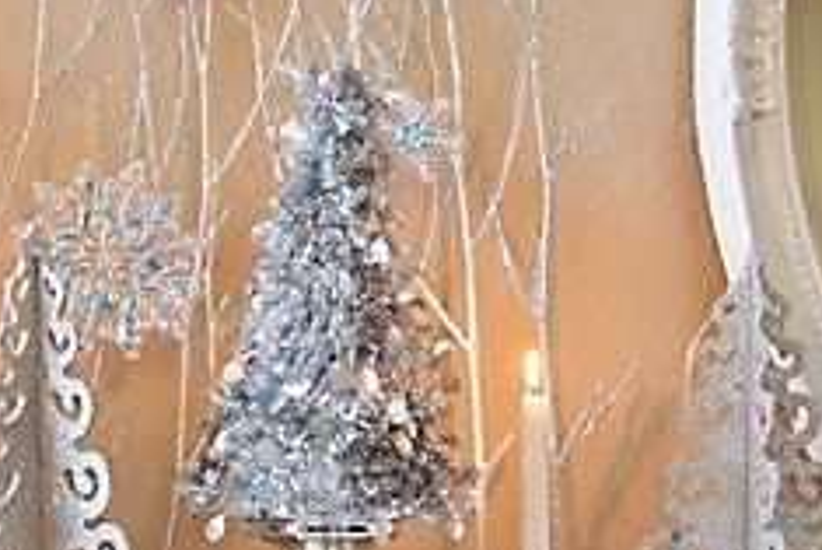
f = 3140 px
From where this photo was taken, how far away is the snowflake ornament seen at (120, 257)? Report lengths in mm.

1927 millimeters.

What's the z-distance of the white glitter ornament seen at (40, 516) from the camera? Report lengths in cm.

180 centimeters.

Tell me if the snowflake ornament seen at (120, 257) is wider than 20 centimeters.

No.

